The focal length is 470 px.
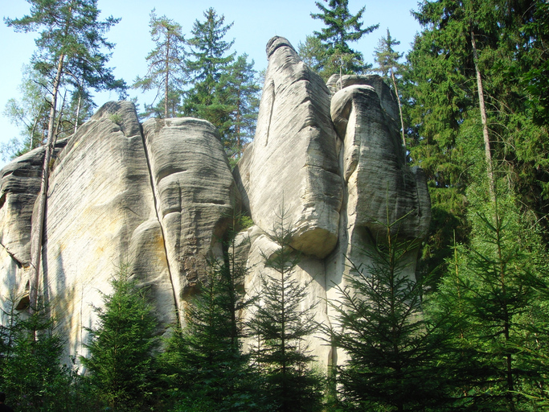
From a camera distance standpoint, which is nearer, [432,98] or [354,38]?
[432,98]

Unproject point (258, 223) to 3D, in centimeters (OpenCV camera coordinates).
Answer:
(-55, 58, 1579)

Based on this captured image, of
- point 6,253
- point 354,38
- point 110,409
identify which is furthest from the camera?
point 354,38

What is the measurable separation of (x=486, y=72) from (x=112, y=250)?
16022 mm

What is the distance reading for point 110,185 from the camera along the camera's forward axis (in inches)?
670

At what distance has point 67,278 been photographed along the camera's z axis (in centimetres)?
1655

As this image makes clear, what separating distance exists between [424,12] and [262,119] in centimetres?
1078

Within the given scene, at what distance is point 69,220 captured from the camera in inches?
703

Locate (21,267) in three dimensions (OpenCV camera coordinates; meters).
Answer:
(-10.37, 2.52, 18.89)

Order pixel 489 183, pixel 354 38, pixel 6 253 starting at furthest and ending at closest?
pixel 354 38, pixel 6 253, pixel 489 183

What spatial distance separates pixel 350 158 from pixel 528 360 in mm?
8885

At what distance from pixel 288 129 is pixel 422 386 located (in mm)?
10665

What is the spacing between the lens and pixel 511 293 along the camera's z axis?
22.4 feet

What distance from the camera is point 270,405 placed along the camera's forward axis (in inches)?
317

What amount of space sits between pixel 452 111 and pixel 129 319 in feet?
55.1

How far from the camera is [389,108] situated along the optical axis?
760 inches

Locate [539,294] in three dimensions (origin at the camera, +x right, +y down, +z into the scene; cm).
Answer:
(371, 123, 663)

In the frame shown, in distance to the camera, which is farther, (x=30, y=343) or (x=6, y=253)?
(x=6, y=253)

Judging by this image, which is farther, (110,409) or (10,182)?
(10,182)

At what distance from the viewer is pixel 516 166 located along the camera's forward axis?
58.9ft

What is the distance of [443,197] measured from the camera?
69.2 ft

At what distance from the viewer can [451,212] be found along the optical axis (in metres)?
20.5

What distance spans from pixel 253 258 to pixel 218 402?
242 inches
